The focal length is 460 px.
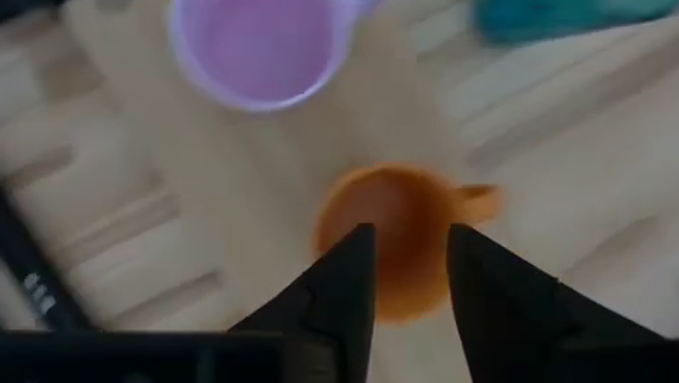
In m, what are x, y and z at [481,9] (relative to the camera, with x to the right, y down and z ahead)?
(0.115, -0.147, 0.350)

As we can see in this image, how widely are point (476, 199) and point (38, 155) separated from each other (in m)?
0.32

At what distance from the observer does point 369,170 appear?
23.9 cm

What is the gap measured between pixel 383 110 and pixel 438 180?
0.11 meters

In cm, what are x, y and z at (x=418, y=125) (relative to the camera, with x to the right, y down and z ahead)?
(6.0, -5.0, 33.5)

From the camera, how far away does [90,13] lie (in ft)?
1.01

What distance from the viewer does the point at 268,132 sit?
32.8 cm

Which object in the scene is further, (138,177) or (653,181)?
(653,181)

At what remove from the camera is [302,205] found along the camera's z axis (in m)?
0.34

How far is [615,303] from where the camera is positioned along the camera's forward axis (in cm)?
41.8

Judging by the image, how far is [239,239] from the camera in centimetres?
33.5

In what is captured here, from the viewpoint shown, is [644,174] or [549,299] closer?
[549,299]

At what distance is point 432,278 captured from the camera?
260 millimetres

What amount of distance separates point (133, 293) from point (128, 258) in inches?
1.13

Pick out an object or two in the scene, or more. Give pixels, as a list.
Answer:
- orange mug (393, 230)

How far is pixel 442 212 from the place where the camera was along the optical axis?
0.26 m

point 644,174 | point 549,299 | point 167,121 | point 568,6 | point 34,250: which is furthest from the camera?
point 644,174
